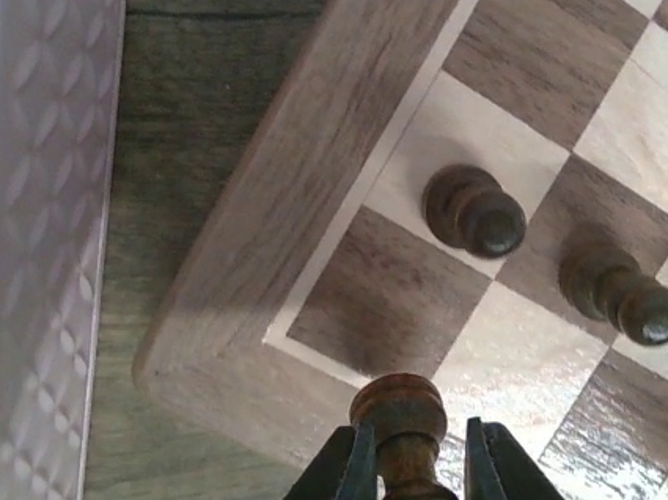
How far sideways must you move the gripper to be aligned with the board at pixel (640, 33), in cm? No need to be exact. To line the gripper up with the board at pixel (640, 33), it needs to move 4 centimeters right.
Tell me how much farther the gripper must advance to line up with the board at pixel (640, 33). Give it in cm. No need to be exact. The remaining forward travel before the fingers are even with the board at pixel (640, 33) is 5 centimeters.
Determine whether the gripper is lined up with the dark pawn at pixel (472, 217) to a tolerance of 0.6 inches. No
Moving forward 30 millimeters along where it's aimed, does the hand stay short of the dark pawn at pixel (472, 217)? No
